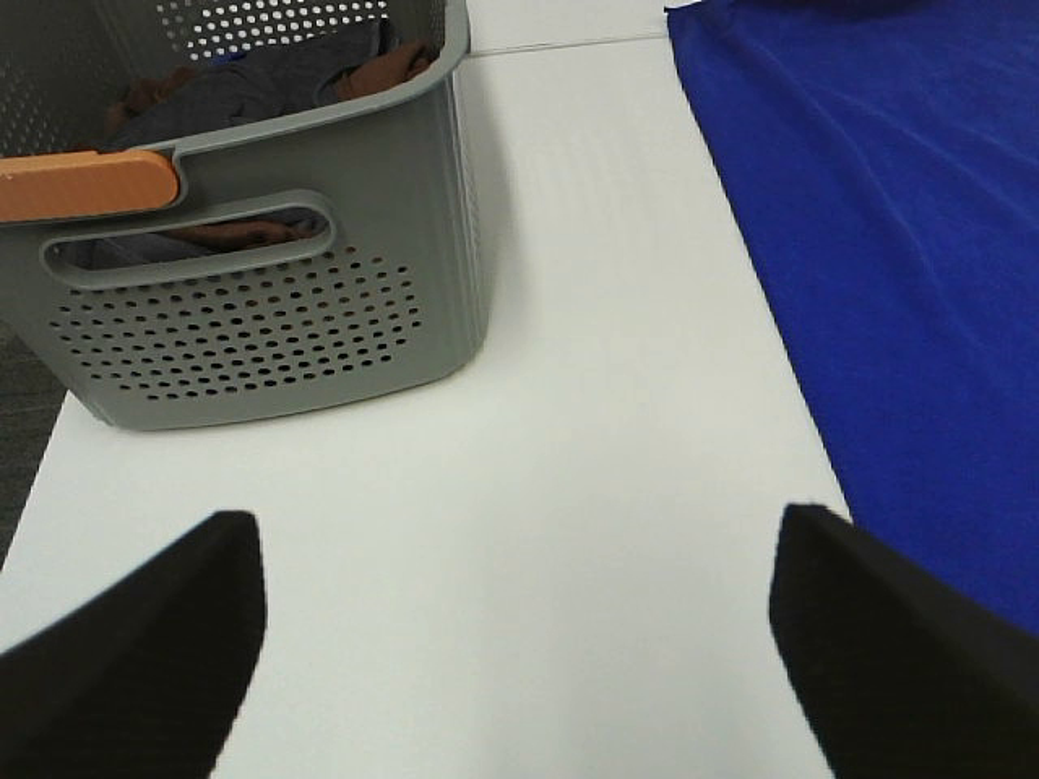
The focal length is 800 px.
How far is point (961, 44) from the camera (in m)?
0.645
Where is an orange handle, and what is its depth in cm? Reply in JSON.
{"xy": [81, 184], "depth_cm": 30.2}
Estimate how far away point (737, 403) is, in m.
0.438
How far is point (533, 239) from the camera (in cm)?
53.4
